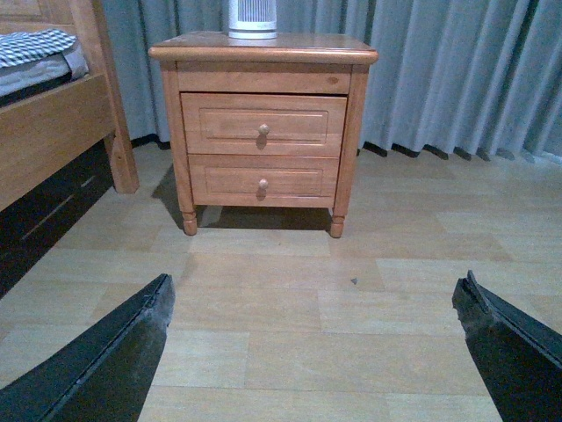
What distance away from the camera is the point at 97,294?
781 millimetres

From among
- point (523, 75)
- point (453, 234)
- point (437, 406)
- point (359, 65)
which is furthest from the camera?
point (523, 75)

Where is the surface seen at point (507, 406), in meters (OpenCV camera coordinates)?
(0.053, 0.044, 0.081)

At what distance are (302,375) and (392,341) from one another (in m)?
0.20

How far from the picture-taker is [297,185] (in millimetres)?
892

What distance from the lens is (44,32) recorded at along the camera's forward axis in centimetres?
84.4

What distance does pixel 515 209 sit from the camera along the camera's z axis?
115.3cm

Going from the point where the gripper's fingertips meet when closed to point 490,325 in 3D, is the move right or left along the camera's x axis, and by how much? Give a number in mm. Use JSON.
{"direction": "right", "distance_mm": 42}

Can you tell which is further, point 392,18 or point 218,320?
point 392,18

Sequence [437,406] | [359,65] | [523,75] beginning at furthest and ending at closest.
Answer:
[523,75]
[359,65]
[437,406]

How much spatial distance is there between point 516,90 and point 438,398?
48.80 inches

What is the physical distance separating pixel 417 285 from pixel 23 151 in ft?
2.94

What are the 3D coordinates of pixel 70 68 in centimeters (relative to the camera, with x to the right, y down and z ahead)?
(-50.6, -35.6, 83.7)

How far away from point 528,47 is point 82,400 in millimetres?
1615

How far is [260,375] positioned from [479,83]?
1303 mm

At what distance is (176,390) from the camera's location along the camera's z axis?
59.3 cm

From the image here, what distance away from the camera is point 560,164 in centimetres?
150.1

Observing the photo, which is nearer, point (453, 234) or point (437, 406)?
point (437, 406)

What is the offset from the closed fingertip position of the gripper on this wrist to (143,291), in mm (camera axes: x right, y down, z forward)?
(-44, -2, -12)

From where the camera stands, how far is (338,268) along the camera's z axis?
89.6cm

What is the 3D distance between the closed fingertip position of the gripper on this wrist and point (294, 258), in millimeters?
834

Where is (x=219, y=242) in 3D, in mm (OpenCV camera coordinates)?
(-173, 73, 987)

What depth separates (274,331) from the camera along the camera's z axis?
2.334 ft

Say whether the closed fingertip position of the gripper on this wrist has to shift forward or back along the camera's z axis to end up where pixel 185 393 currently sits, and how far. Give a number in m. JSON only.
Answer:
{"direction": "forward", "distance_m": 0.487}

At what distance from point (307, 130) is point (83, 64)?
59.6 centimetres

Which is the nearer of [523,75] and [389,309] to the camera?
[389,309]

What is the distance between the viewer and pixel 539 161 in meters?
1.55
